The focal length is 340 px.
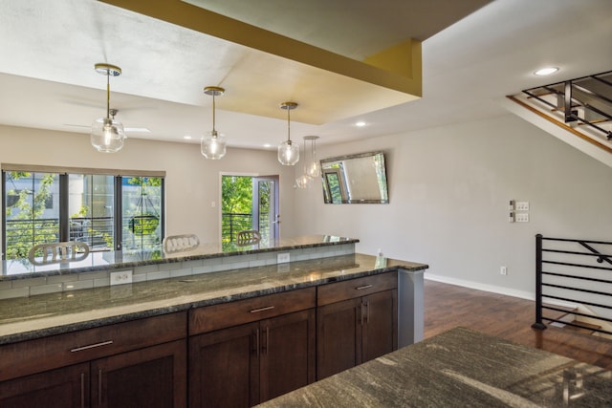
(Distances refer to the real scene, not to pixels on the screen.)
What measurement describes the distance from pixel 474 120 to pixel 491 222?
1521 millimetres

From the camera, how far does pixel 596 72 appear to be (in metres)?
3.15

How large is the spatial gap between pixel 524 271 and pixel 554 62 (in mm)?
2893

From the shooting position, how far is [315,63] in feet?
6.74

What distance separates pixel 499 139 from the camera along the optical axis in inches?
192

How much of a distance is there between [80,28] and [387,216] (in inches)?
225

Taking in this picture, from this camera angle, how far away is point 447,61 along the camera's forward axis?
2941 millimetres

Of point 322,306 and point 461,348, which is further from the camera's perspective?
point 322,306

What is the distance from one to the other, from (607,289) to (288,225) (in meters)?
6.03

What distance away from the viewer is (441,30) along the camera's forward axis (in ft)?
7.29

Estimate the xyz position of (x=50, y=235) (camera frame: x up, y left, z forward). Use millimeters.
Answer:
(-526, 4263, 5734)

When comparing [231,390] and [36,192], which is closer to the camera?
[231,390]

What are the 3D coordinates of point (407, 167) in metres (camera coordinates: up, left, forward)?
(0.65, -1.82, 6.16)

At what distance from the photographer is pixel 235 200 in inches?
362

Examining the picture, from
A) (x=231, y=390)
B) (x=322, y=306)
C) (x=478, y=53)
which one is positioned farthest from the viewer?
(x=478, y=53)

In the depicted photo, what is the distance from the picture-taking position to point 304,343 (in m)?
2.16

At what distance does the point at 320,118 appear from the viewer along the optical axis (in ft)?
10.8

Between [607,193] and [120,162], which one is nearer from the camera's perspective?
[607,193]

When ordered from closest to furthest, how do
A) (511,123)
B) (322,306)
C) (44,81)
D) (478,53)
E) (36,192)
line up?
1. (322,306)
2. (478,53)
3. (44,81)
4. (511,123)
5. (36,192)

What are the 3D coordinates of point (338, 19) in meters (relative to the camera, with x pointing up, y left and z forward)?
(1.14, -0.20, 2.13)

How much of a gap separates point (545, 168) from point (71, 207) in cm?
728

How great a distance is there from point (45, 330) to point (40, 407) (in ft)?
1.03

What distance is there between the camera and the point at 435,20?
2117 millimetres
